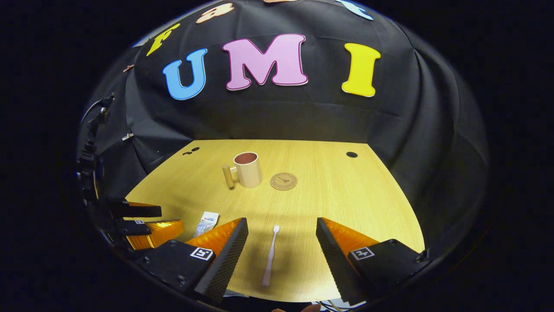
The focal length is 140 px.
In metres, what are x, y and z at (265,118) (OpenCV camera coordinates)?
(-0.064, -0.228, 0.656)

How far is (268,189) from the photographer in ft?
1.291

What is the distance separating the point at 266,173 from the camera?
1.536 feet

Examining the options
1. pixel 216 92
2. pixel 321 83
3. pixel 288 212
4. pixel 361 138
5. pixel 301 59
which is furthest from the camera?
pixel 361 138

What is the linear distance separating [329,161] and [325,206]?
23.5cm

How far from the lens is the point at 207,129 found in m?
0.733

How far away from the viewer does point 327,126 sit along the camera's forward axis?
636 millimetres

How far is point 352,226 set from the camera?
25.0 centimetres

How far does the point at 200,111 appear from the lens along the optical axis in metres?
0.639

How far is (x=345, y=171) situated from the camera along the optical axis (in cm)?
43.8

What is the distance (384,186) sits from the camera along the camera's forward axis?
34.1 centimetres

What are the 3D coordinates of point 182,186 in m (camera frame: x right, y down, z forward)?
(-0.345, 0.109, 0.407)

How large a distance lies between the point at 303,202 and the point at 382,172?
13.13 inches

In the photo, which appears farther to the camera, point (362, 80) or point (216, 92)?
point (216, 92)

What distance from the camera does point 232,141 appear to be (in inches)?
29.51

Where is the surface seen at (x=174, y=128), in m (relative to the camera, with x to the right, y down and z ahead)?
(-0.706, -0.237, 0.724)

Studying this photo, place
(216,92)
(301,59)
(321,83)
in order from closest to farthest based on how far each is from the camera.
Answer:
(301,59) < (321,83) < (216,92)

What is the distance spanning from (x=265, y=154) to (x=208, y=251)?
0.534 m

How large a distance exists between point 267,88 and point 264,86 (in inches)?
0.60

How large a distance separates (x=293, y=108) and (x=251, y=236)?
58.5 centimetres

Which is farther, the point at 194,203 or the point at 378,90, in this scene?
the point at 378,90

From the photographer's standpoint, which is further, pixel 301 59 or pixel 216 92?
pixel 216 92

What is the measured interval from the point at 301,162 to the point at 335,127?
29.9cm
